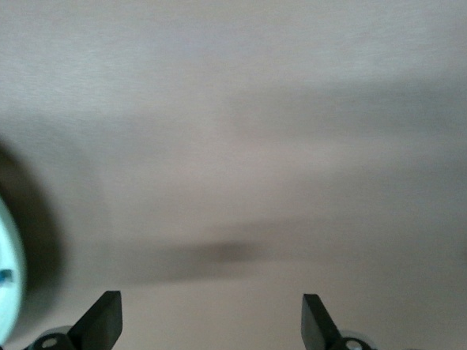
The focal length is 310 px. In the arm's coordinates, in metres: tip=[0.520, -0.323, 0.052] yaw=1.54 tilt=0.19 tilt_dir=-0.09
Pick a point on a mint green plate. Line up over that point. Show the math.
Mint green plate: pixel (3, 295)
Where the gripper would land: (218, 257)
Gap right in the picture ≈ -0.155 m
Gap up in the picture ≈ -0.023 m
Picture right, in the arm's axes = (cos(yaw), sin(yaw)) = (cos(1.54), sin(1.54)) = (0.031, 1.000)
Picture up, in the arm's axes = (-sin(yaw), cos(yaw)) = (-1.000, 0.031)
Move = gap right * picture right + gap up * picture up = -0.155 * (0.031, 1.000) + (-0.023) * (-1.000, 0.031) = (0.018, -0.156) m
Goal = tip + move = (0.520, -0.323) + (0.018, -0.156) = (0.538, -0.479) m
Distance to move = sqrt(0.018^2 + (-0.156)^2) = 0.157 m
Lined up before moving (within 0.02 m)? 0.157 >= 0.02, so no
